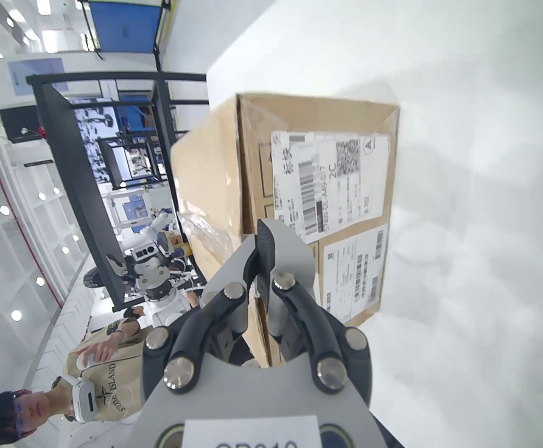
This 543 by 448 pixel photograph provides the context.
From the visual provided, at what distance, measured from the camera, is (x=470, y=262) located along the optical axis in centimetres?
16.3

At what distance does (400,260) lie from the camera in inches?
8.56

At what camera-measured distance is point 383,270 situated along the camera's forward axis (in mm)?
238

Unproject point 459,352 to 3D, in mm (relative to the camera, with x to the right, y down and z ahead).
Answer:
(193, 128, 186)

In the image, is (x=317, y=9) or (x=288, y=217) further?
(x=317, y=9)

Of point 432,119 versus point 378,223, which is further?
point 378,223

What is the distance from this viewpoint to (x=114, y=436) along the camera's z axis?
419mm

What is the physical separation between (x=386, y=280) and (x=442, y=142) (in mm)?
156

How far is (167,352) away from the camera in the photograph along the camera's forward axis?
2.50 inches

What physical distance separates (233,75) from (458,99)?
1.455 ft

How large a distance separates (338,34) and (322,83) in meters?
0.052

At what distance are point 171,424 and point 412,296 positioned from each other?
0.820 feet

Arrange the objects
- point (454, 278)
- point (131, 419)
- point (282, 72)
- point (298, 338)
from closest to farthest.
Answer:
point (298, 338) → point (454, 278) → point (282, 72) → point (131, 419)

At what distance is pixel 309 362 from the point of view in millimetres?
61

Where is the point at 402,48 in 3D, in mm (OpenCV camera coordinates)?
(120, -151, 161)

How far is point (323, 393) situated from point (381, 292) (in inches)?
9.21

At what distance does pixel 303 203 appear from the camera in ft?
0.513

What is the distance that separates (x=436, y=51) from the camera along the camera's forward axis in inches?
5.58

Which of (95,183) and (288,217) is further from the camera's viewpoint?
(95,183)

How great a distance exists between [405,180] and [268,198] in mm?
147

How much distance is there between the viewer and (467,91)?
0.439 ft

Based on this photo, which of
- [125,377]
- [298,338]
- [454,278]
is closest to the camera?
[298,338]

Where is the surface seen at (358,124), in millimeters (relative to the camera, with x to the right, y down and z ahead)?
(77, -80, 163)
